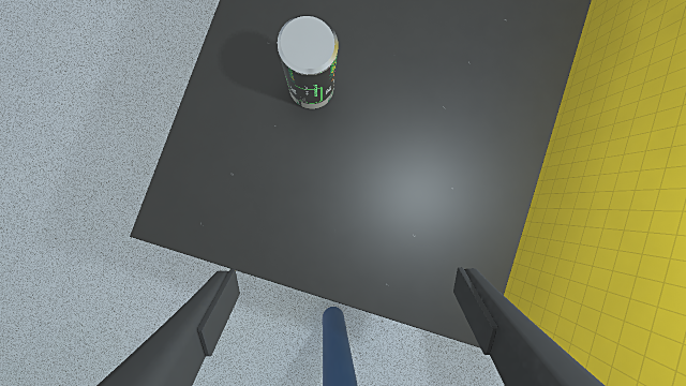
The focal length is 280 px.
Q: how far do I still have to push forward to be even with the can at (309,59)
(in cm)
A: 25.3 centimetres
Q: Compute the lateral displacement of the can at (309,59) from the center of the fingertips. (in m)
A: left 0.038 metres
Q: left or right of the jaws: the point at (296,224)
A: left
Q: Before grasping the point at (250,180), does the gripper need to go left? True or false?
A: true
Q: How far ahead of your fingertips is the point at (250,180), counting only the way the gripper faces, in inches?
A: 11.9 inches
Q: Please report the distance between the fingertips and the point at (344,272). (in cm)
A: 32.6 centimetres
